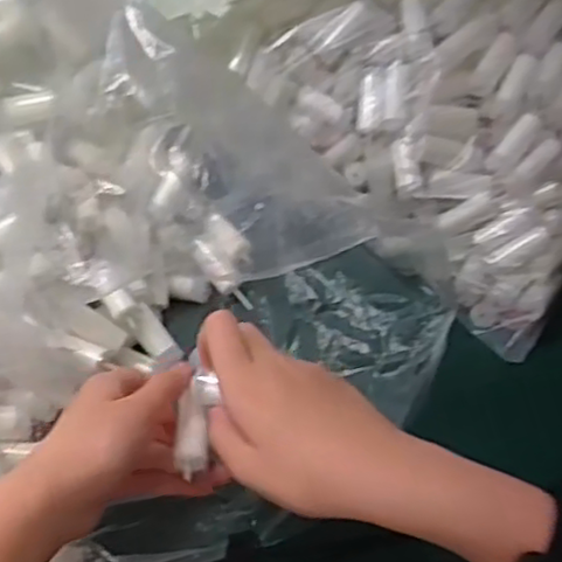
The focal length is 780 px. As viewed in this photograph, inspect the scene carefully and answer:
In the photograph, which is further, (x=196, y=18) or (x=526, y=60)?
(x=196, y=18)

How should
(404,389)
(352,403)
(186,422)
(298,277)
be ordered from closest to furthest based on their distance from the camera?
1. (352,403)
2. (186,422)
3. (404,389)
4. (298,277)

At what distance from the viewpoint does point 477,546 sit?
33.7cm

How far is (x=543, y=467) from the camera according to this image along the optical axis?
24.50 inches

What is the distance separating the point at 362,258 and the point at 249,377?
207mm

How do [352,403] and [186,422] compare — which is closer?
[352,403]

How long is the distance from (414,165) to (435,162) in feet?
0.061

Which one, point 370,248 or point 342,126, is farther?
point 342,126

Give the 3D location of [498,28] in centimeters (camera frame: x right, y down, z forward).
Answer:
(16.4, -18.7, 66.5)

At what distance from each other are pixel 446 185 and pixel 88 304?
30.4 cm

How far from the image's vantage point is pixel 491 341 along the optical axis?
25.37 inches

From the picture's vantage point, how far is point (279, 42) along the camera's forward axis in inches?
27.26

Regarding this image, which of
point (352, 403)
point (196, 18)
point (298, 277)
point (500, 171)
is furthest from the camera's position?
point (196, 18)

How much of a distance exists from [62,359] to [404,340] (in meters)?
0.229

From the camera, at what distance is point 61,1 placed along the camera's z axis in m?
0.624

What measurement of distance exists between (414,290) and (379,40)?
0.237m

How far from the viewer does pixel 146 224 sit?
605mm

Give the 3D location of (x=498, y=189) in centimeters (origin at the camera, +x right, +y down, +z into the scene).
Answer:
(16.8, -6.7, 65.4)

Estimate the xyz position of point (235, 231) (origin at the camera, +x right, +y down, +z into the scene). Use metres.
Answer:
(-0.035, -0.035, 0.604)

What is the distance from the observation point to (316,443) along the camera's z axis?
359 millimetres

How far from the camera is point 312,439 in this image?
0.360m

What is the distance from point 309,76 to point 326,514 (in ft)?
1.421

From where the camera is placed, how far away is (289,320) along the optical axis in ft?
1.875
